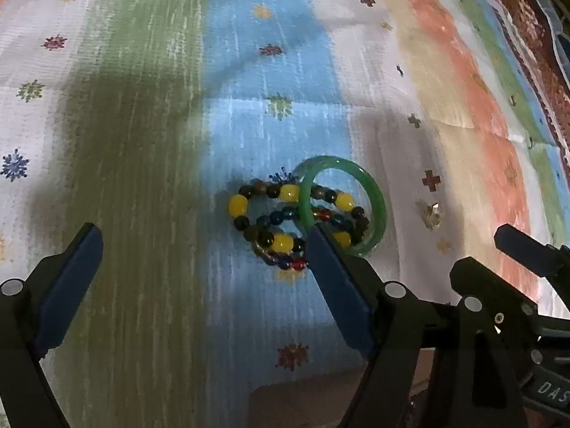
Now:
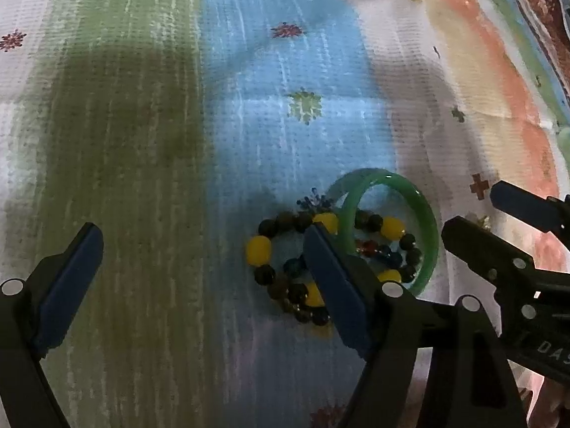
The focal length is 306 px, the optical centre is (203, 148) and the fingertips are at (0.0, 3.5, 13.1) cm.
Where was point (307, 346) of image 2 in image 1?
[274, 287]
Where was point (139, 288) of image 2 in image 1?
[149, 227]
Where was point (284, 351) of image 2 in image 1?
[256, 287]
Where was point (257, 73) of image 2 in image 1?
[245, 81]
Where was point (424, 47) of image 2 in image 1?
[386, 65]
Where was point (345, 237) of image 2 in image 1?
[303, 204]
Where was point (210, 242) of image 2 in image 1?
[203, 198]
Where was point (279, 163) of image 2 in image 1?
[257, 147]
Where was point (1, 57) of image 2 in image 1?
[47, 55]
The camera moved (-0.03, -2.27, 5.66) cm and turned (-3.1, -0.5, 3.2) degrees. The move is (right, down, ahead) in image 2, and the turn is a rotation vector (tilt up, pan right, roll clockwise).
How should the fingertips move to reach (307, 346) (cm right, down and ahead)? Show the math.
Match in image 1: (274, 287)
Lens distortion: too large to triangulate
Depth ≈ 11.8 cm
Right of the camera ≈ 5.0 cm
Down from the camera ≈ 9.5 cm
From the fingertips = (right, down, depth) - fingertips = (5.0, 9.5, 11.8) - (0.0, 3.5, 13.1) = (5.0, 6.0, -1.3) cm
Between the fingers? no
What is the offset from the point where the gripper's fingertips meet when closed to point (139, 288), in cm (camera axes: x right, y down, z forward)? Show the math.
Match in image 1: (149, 227)
Lens distortion: too large to triangulate
Depth ≈ 12.3 cm
Right of the camera ≈ -2.8 cm
Down from the camera ≈ 6.2 cm
From the fingertips = (right, down, depth) - fingertips = (-2.8, 6.2, 12.3) - (0.0, 3.5, 13.1) = (-2.8, 2.7, -0.8) cm
Between the fingers? no
